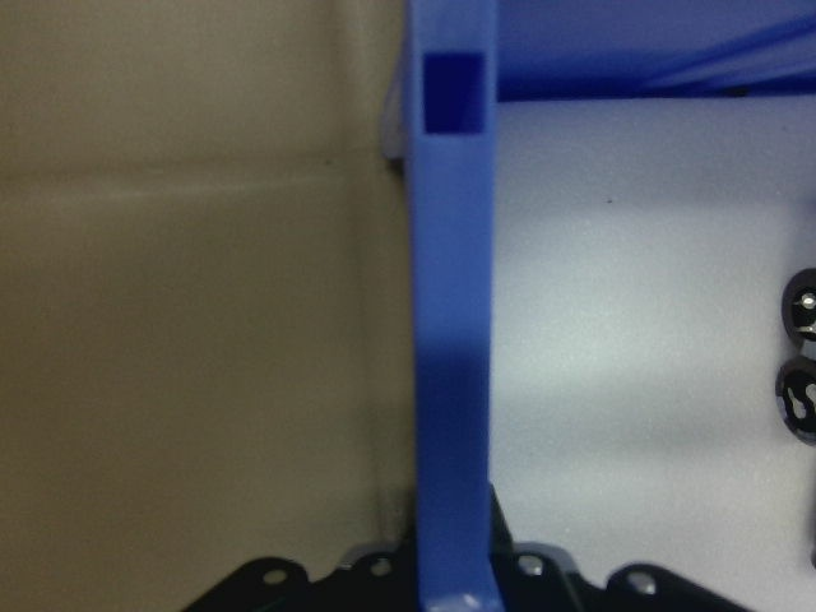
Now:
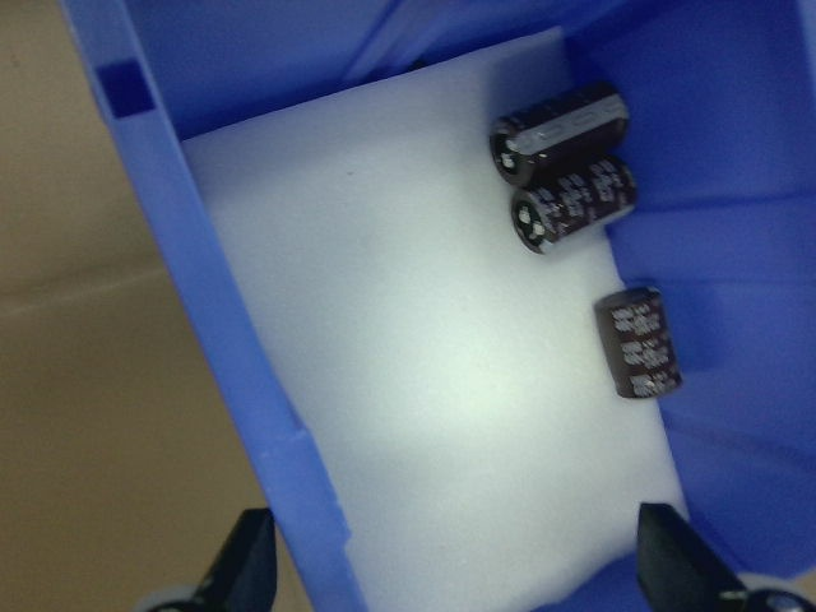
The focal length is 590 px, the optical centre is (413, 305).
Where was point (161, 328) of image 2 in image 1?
[299, 259]
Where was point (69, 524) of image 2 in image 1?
[139, 476]
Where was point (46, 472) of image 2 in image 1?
[124, 409]
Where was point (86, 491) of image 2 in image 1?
[167, 441]
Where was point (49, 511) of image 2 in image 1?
[118, 457]
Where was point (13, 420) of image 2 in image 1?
[96, 338]
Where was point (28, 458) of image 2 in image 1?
[105, 388]
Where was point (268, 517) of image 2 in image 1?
on the gripper
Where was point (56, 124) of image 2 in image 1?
out of view
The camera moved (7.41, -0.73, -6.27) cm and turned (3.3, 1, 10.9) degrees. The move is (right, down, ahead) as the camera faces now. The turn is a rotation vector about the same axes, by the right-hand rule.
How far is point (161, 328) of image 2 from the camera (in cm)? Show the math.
In image 1: (299, 259)
Lens distortion: small
With the camera's turn undone = (299, 259) rotated by (-3.3, -1, -10.9) degrees = (285, 316)
Disparity in x = 285 − 161 = 124 px
Pixels from centre = 285 − 413 = -128 px
Depth = (focal length × move right − pixels from centre × move ahead) / disparity = (590 × 7.41 − (-128) × (-6.27)) / 124 = (4371.9 − 802.56) / 124 = 3569.34 / 124 = 28.8 cm
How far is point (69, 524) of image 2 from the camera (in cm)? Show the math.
In image 1: (139, 476)
Lens distortion: small
With the camera's turn undone = (139, 476) rotated by (-3.3, -1, -10.9) degrees = (162, 566)
Disparity in x = 162 − 69 = 93 px
Pixels from centre = 162 − 413 = -251 px
Depth = (focal length × move right − pixels from centre × move ahead) / disparity = (590 × 7.41 − (-251) × (-6.27)) / 93 = (4371.9 − 1573.77) / 93 = 2798.13 / 93 = 30.1 cm
